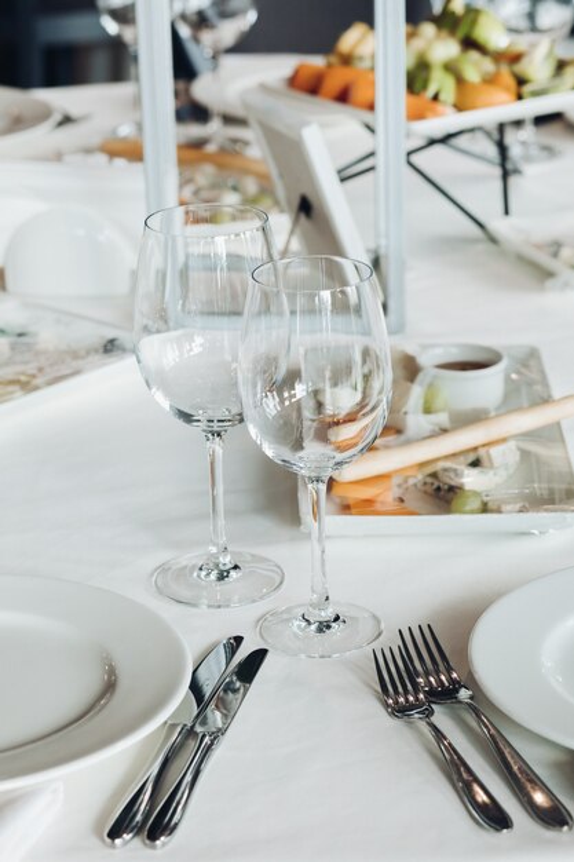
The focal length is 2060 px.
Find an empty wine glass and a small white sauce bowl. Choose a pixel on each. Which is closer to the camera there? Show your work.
Empty wine glass: at (203, 369), depth ≈ 123.5 cm
Small white sauce bowl: at (463, 377), depth ≈ 146.9 cm
Comparison: 123.5 < 146.9
Closer to the camera: empty wine glass
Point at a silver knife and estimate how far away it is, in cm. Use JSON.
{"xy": [171, 740], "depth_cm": 106.5}
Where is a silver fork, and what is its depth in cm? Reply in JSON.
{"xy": [423, 711], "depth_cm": 108.1}
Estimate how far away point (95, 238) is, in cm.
176.0
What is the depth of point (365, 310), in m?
1.096
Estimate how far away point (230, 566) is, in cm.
125.8
